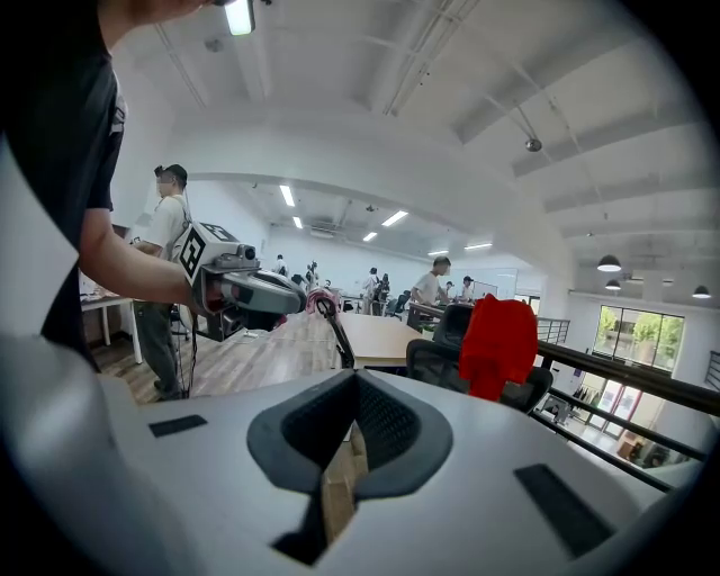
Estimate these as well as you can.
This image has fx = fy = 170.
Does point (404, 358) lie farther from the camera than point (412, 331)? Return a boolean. False
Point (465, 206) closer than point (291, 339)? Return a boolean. True
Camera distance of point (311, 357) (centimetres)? 238
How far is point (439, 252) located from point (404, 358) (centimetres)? 573
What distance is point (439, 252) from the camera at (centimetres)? 584
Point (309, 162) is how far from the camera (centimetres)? 163
